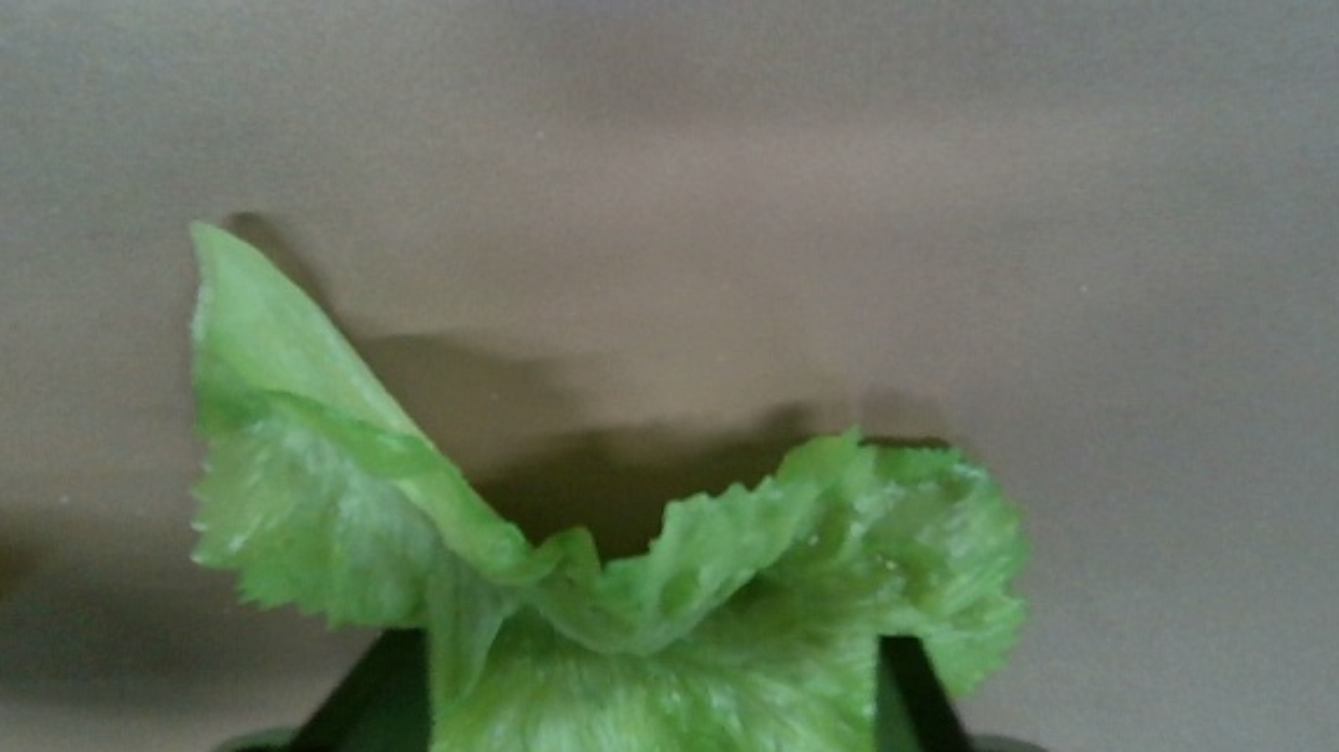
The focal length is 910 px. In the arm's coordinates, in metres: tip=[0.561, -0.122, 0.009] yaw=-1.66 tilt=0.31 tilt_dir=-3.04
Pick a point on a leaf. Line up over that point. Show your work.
Leaf: pixel (667, 594)
Where the gripper would land: (658, 654)
Offset right in the image ≈ 0.002 m
Offset up in the image ≈ 0.031 m
Image right, in the arm's axes = (cos(yaw), sin(yaw)) = (cos(-1.66), sin(-1.66)) = (-0.089, -0.996)
Image up, in the arm's axes = (-sin(yaw), cos(yaw)) = (0.996, -0.089)
Move = offset right × image right + offset up × image up = 0.002 × (-0.089, -0.996) + 0.031 × (0.996, -0.089) = (0.031, -0.005) m
New position = tip + move = (0.561, -0.122) + (0.031, -0.005) = (0.592, -0.127) m
Length of the move = √(0.031² + (-0.005)²) = 0.031 m
Lined up before the move (within 0.02 m)? 0.031 ≥ 0.02, so no
